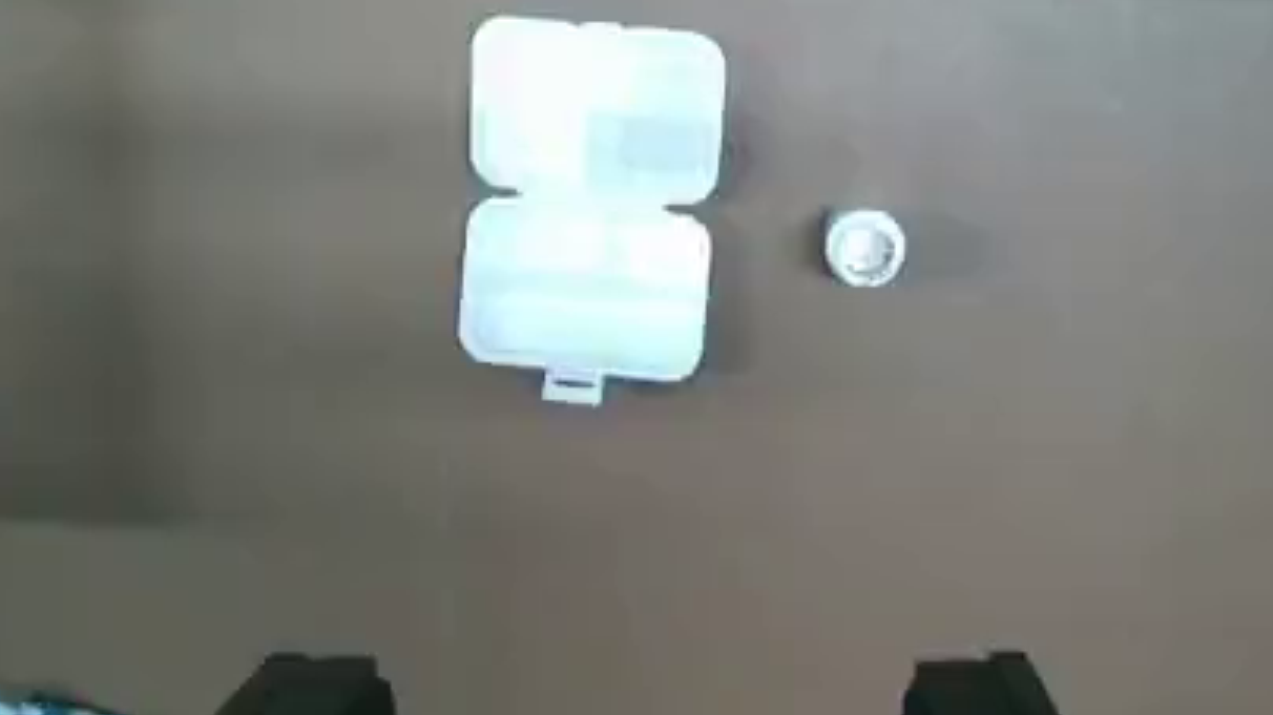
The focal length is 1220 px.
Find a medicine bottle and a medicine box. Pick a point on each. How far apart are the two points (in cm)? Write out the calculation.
Medicine bottle: at (864, 250), depth ≈ 52.1 cm
Medicine box: at (590, 206), depth ≈ 54.3 cm
Offset across the image ≈ 12.1 cm
Depth offset = 54.3 - 52.1 = 2.2 cm
Total distance = √(offset across the image² + depth offset²) = √(12.1² + 2.2²) = 12.3 cm
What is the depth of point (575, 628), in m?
0.602
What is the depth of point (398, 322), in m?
0.572
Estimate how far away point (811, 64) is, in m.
0.540
